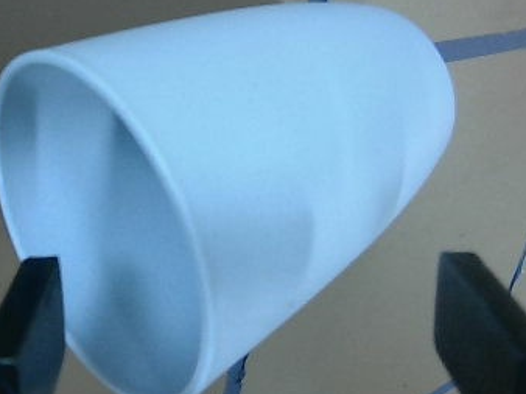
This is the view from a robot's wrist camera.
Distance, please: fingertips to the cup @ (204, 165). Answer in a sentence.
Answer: Measured at the fingertips, my distance to the cup @ (204, 165) is 41 millimeters.
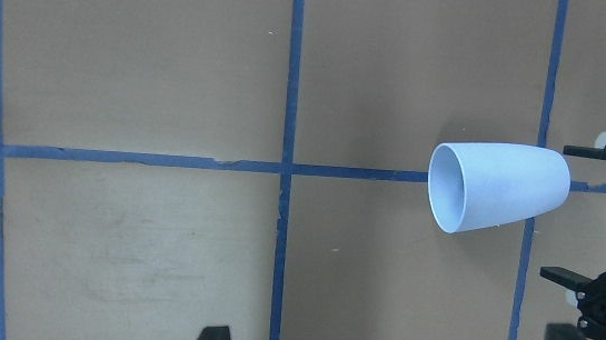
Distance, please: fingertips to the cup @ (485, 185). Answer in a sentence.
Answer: Measured at the fingertips, my distance to the cup @ (485, 185) is 278 millimeters.
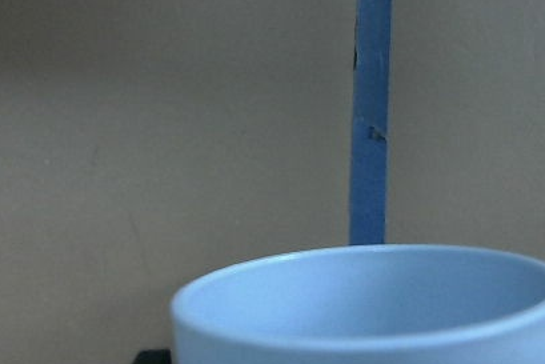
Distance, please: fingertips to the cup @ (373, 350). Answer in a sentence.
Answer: Measured at the fingertips, my distance to the cup @ (373, 350) is 56 millimeters.
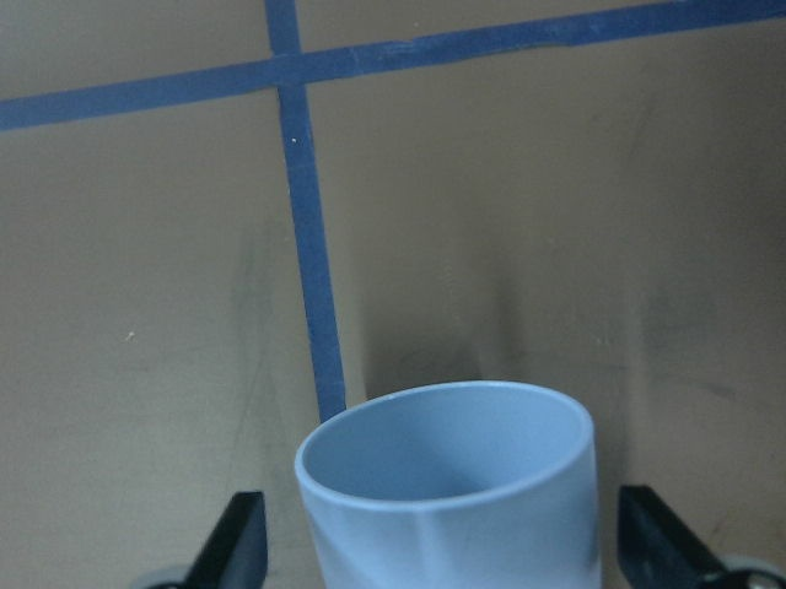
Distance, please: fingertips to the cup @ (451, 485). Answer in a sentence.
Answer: Measured at the fingertips, my distance to the cup @ (451, 485) is 23 millimeters.
